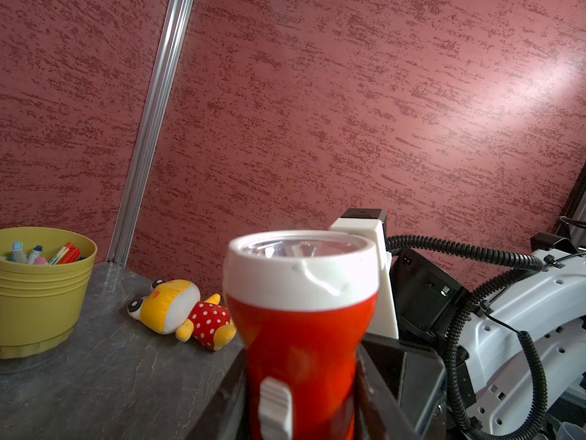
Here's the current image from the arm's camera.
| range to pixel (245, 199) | 650 mm |
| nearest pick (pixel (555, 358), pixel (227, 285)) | pixel (227, 285) |
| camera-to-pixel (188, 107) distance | 641 mm |
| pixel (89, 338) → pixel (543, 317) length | 643 mm |
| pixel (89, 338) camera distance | 432 mm |
